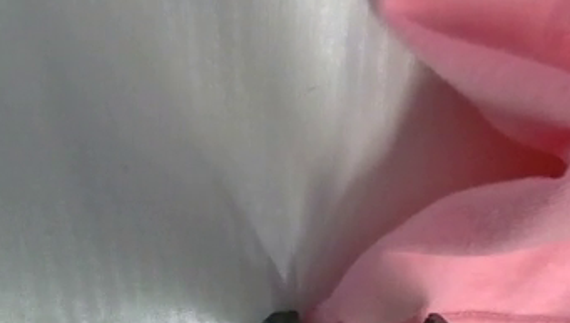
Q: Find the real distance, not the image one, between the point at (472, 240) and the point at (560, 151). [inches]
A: about 1.0 in
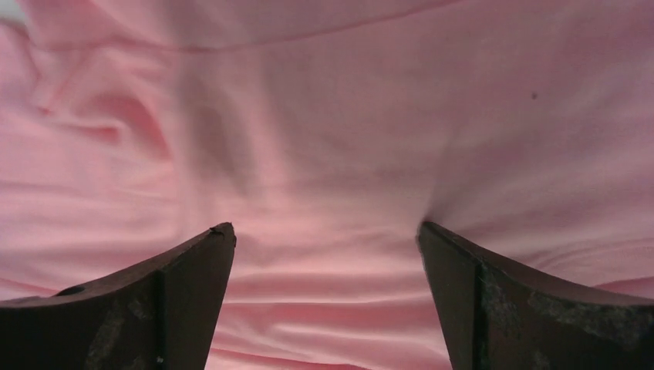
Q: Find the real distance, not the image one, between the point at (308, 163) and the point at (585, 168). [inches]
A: about 4.1 in
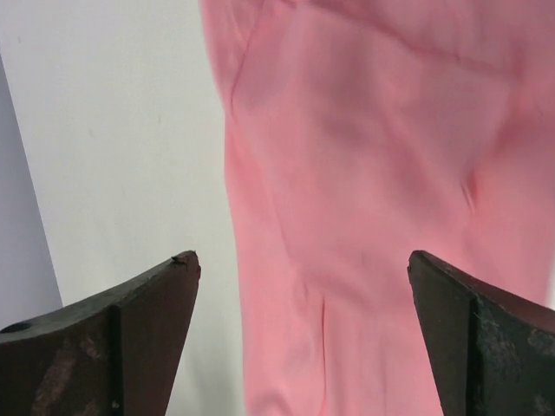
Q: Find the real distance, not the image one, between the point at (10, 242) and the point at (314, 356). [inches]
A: about 22.0 in
